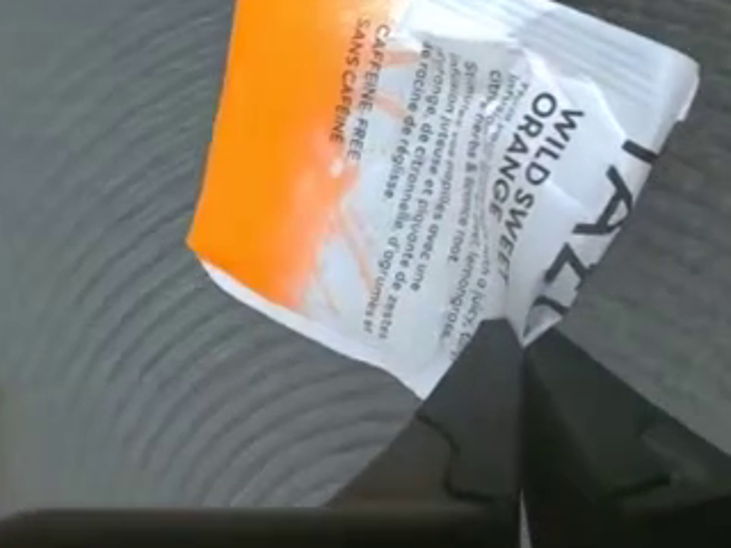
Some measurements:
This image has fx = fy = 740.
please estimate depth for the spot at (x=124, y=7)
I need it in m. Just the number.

0.142

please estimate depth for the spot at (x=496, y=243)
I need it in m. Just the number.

0.104

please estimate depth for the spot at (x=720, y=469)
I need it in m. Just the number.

0.063

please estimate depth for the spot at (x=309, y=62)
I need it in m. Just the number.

0.110

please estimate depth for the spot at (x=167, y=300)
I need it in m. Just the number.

0.163

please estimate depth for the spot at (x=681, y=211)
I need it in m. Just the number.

0.121

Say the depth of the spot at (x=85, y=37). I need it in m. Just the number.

0.147

